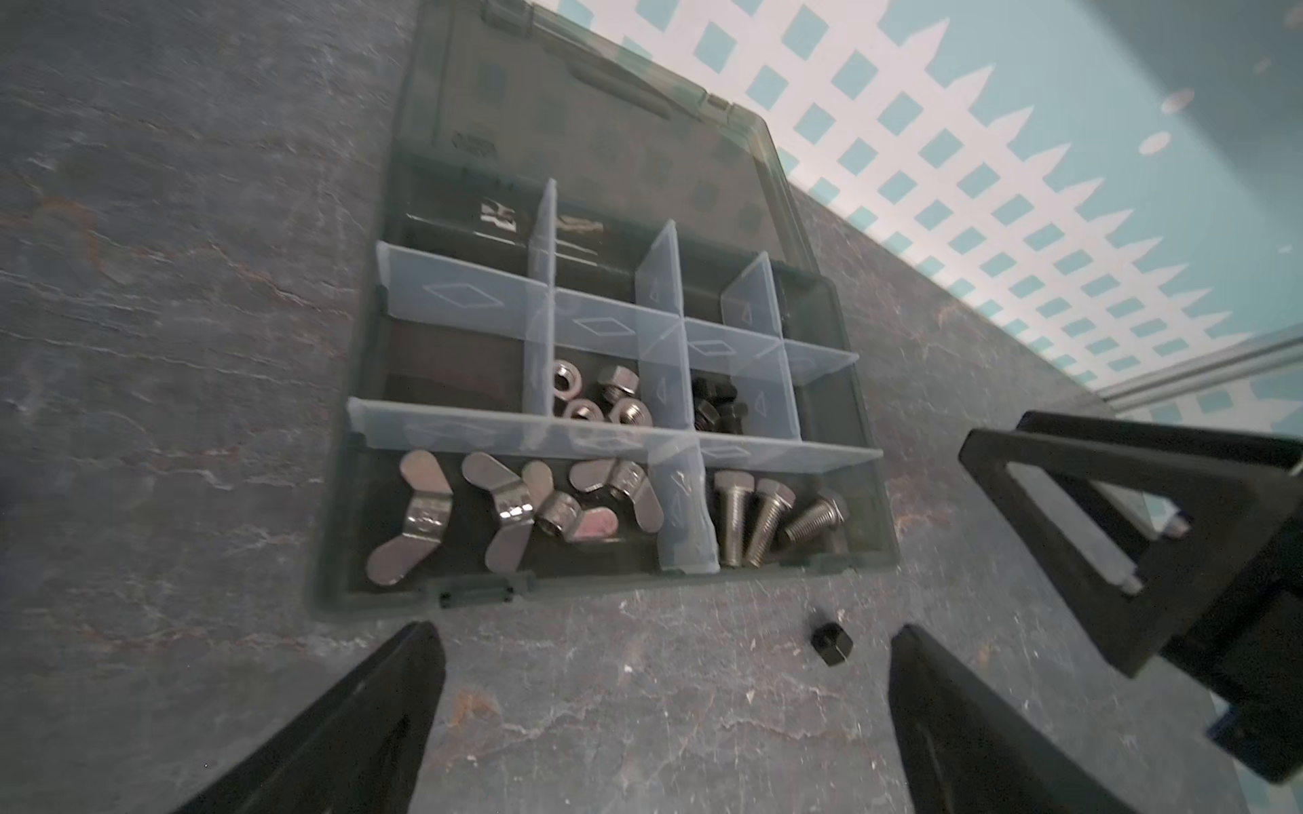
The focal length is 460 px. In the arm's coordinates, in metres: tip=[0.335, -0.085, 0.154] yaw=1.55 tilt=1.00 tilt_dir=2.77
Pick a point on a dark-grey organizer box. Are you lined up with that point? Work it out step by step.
Dark-grey organizer box: pixel (730, 306)
Going straight down, the gripper lands at: (506, 641)
Offset right in the picture ≈ 0.131 m
Offset up in the picture ≈ 0.204 m
Picture right, in the arm's axes = (cos(yaw), sin(yaw)) = (cos(1.55), sin(1.55)) = (0.021, 1.000)
Picture up, in the arm's axes = (-sin(yaw), cos(yaw)) = (-1.000, 0.021)
Move = offset right * picture right + offset up * picture up = 0.131 * (0.021, 1.000) + 0.204 * (-1.000, 0.021) = (-0.201, 0.135) m
Goal = tip + move = (0.335, -0.085) + (-0.201, 0.135) = (0.134, 0.050) m
Distance to move = sqrt((-0.201)^2 + 0.135^2) = 0.242 m
Lined up (within 0.02 m)? 0.242 >= 0.02, so no
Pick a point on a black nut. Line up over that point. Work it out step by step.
Black nut: pixel (830, 640)
Going straight down, the gripper lands at: (506, 641)
Offset right in the picture ≈ 0.190 m
Offset up in the picture ≈ -0.003 m
Picture right, in the arm's axes = (cos(yaw), sin(yaw)) = (cos(1.55), sin(1.55)) = (0.021, 1.000)
Picture up, in the arm's axes = (-sin(yaw), cos(yaw)) = (-1.000, 0.021)
Move = offset right * picture right + offset up * picture up = 0.190 * (0.021, 1.000) + (-0.003) * (-1.000, 0.021) = (0.007, 0.190) m
Goal = tip + move = (0.335, -0.085) + (0.007, 0.190) = (0.342, 0.105) m
Distance to move = sqrt(0.007^2 + 0.190^2) = 0.190 m
Lined up already (within 0.02 m)? 0.190 >= 0.02, so no
